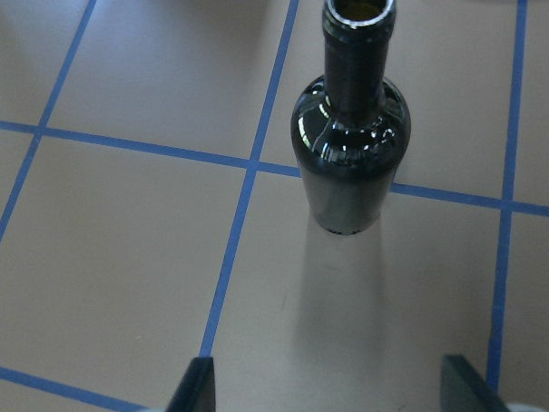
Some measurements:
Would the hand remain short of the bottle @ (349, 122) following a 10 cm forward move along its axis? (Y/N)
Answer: N
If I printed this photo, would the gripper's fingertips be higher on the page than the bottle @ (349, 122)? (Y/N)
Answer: N
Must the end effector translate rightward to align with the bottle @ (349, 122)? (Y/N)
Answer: Y
